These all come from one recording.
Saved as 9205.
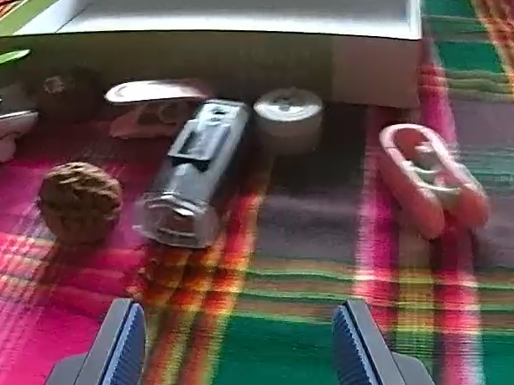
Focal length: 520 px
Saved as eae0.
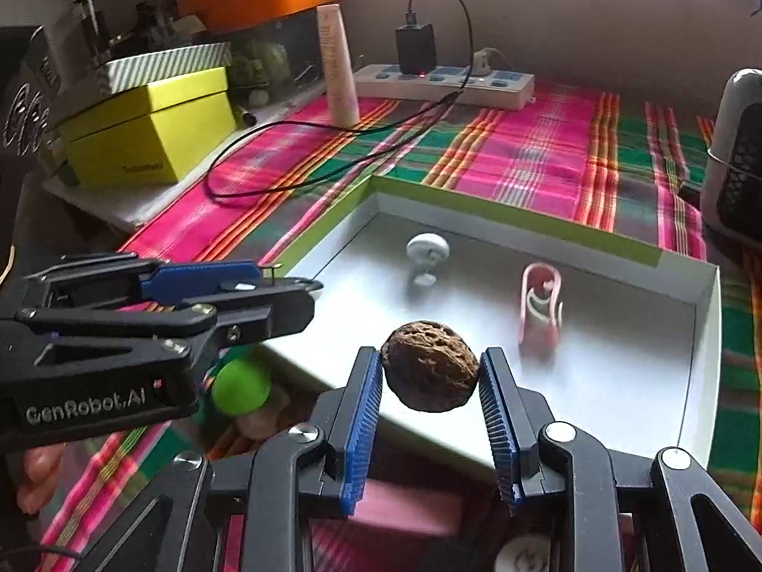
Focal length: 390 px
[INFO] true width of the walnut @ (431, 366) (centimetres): 3
